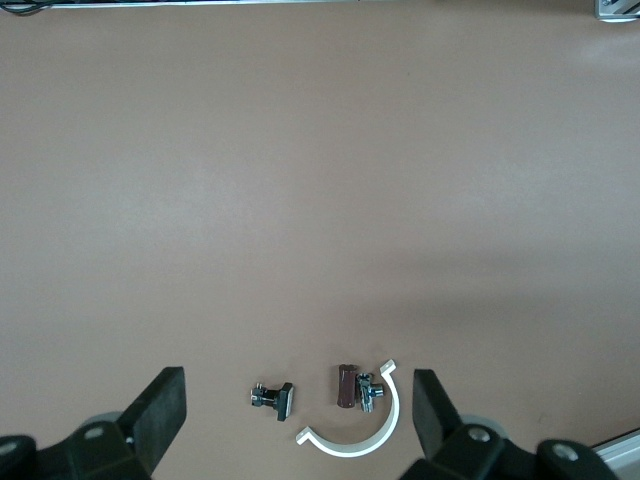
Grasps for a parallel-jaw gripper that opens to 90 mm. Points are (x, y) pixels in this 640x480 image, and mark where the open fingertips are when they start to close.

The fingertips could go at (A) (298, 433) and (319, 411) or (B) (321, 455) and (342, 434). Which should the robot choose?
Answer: B

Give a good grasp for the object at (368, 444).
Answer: [[351, 430], [371, 459]]

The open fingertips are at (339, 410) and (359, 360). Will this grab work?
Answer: Yes

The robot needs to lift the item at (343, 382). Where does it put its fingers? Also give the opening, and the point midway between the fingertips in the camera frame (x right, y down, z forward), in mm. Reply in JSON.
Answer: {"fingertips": [[346, 411], [357, 359]], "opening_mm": 86, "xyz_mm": [47, 227, 621]}

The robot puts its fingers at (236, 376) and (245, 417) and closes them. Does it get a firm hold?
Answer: No

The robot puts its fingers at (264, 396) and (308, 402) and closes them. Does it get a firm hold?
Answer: No

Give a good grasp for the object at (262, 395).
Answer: [[246, 401], [299, 388]]

